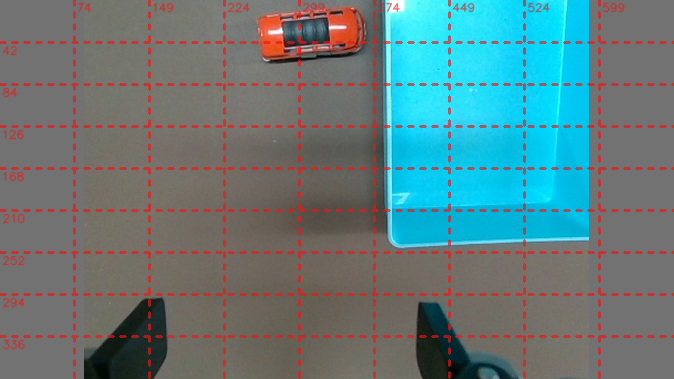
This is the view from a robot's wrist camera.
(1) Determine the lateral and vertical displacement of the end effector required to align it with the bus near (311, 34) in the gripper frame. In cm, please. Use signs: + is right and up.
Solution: (0.1, 15.6)
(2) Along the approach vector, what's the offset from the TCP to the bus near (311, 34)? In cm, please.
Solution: 32.4
